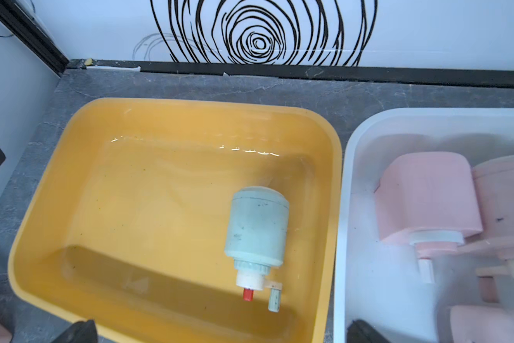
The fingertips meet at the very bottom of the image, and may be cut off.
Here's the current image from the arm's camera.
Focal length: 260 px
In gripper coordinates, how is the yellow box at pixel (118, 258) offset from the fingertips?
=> left: 13.8cm; down: 14.8cm; forward: 20.6cm
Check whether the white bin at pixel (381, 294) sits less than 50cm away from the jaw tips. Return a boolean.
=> true
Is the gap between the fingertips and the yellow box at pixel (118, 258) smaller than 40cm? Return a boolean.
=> true
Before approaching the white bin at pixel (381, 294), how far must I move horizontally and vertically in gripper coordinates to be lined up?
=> right: 15.9cm; down: 11.8cm
